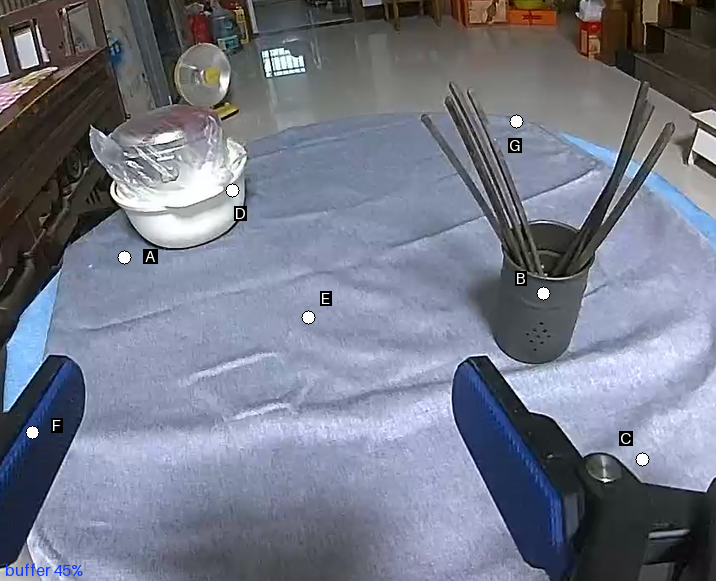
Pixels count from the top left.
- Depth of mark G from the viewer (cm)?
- 80.7 centimeters
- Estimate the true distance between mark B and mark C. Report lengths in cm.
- 15.8 centimeters
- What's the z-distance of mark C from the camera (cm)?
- 34.3 centimeters
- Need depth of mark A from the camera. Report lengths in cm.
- 60.4 centimeters
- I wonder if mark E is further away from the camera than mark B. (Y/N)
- Y
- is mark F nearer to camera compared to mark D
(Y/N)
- Y
